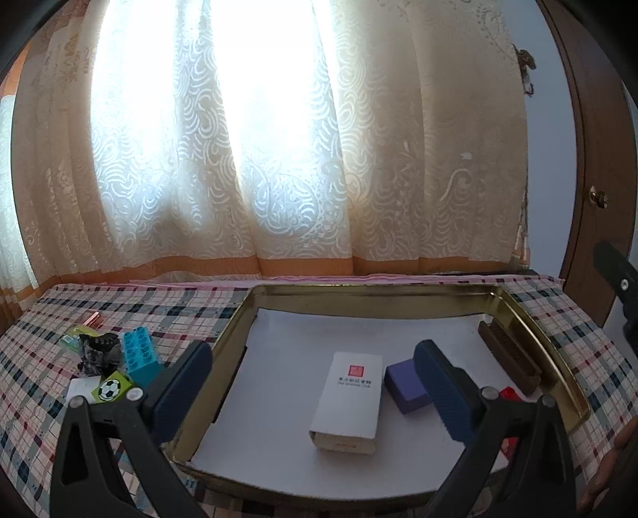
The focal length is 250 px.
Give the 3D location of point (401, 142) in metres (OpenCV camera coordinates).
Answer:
(0.118, -0.171, 0.273)

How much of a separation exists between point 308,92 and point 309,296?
9.75 inches

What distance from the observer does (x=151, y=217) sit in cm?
35.8

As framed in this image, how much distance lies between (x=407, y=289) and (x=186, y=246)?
0.345 m

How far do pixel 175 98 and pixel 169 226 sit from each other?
8.65 inches

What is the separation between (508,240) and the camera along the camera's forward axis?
333 mm

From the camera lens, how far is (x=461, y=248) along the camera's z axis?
0.345m

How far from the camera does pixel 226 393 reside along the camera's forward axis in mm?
181

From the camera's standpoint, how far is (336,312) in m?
0.264

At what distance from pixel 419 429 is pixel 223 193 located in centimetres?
34.5

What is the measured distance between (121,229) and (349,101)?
1.377 ft

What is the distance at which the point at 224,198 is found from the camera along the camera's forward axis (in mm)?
311

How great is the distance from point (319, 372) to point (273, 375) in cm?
4.1

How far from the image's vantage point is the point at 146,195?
1.102 ft

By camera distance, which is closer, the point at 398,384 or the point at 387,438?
the point at 387,438

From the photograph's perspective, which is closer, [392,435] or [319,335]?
[392,435]

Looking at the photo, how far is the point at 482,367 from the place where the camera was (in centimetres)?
17.8

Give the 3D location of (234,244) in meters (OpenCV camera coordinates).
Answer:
(-0.117, -0.042, 0.352)

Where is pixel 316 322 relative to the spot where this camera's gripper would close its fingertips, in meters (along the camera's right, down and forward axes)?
(0.005, 0.019, 0.128)

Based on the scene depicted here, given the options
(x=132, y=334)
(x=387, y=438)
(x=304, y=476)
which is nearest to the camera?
(x=304, y=476)

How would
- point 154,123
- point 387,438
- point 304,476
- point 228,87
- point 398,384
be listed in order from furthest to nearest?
point 154,123, point 228,87, point 398,384, point 387,438, point 304,476

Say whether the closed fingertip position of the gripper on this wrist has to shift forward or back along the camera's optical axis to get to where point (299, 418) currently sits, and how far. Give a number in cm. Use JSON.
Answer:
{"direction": "forward", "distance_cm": 3.0}

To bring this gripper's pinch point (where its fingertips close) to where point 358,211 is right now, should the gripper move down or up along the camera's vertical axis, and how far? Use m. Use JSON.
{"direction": "up", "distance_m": 0.121}

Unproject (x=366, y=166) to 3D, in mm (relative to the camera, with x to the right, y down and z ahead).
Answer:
(74, -144, 303)

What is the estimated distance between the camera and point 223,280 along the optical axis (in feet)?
1.194

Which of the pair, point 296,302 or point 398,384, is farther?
point 296,302

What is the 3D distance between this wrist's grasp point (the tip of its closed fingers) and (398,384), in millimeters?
88
